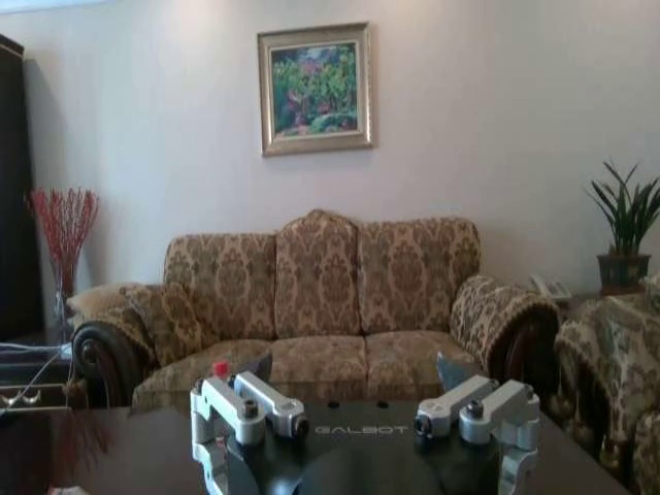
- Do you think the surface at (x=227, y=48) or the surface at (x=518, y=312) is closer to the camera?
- the surface at (x=518, y=312)
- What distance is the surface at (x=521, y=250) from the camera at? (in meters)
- 2.33 m
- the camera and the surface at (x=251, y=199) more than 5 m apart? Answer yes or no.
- no
